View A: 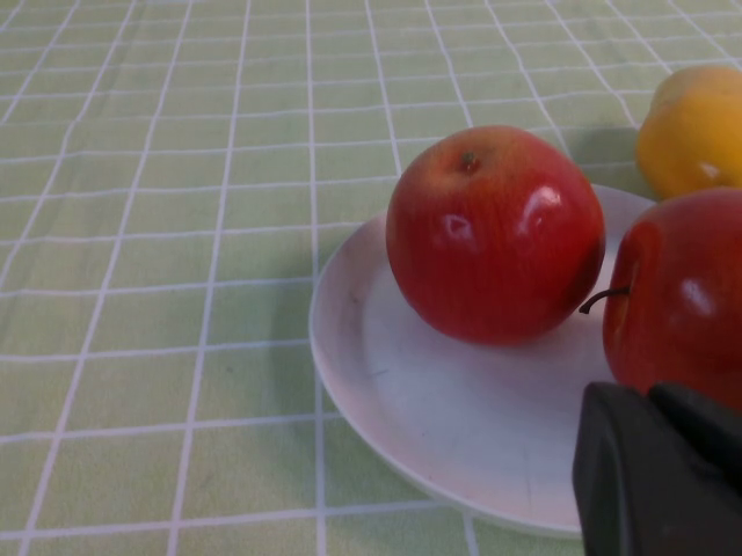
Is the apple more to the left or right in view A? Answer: right
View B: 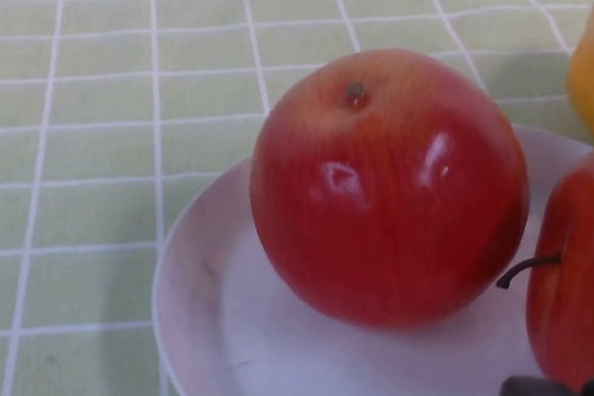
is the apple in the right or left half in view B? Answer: right
